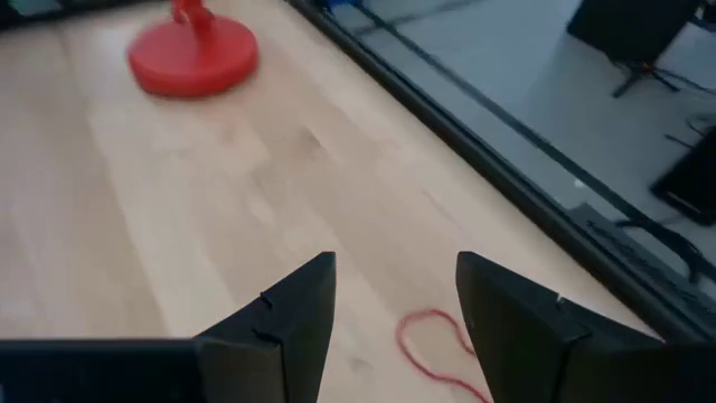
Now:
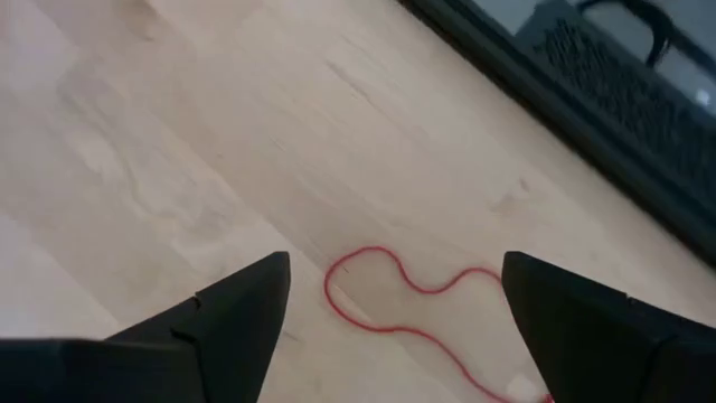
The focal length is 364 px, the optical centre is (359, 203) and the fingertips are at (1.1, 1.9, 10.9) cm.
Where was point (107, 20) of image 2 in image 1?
[292, 144]
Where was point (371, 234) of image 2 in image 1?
[437, 301]
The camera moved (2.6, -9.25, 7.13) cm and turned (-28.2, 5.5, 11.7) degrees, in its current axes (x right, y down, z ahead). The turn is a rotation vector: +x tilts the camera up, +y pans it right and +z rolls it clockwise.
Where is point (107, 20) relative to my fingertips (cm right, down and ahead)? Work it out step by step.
Same point in image 1: (292, 144)
Lens distortion: small
With the camera's turn undone = (292, 144) rotated by (28.2, -5.5, -11.7) degrees = (199, -54)
Disparity in x = 199 - 107 = 92 px
Pixels from centre = 199 - 359 = -160 px
Depth = (focal length * move right - pixels from centre * move ahead) / disparity = (364 * 2.6 - (-160) * 7.13) / 92 = (946.4 - (-1140.8)) / 92 = 2087.2 / 92 = 22.7 cm
Right of the camera ≈ -15.9 cm
Down from the camera ≈ -11.5 cm
From the fingertips = (right, down, depth) - fingertips = (-15.9, -11.5, 22.7) - (1.1, 1.9, 10.9) = (-17.0, -13.4, 11.8) cm
Between the fingers? no
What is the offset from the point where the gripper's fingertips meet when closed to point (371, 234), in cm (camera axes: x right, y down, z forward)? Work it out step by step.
Same point in image 1: (437, 301)
Lens distortion: small
With the camera's turn undone = (437, 301) rotated by (28.2, -5.5, -11.7) degrees = (400, 105)
Disparity in y = 105 - 234 = -129 px
Pixels from centre = 105 - 203 = -98 px
Depth = (focal length * move down - pixels from centre * move ahead) / disparity = (364 * (-9.25) - (-98) * 7.13) / (-129) = (-3367 - (-698.74)) / (-129) = -2668.26 / (-129) = 20.7 cm
Right of the camera = (x - centre x) * depth / focal length = (371 - 359) * 20.7 / 364 = 0.7 cm
Down from the camera = (y - centre y) * depth / focal length = (234 - 203) * 20.7 / 364 = 1.8 cm
From the fingertips = (right, down, depth) - fingertips = (0.7, 1.8, 20.7) - (1.1, 1.9, 10.9) = (-0.4, -0.1, 9.8) cm
Between the fingers? no
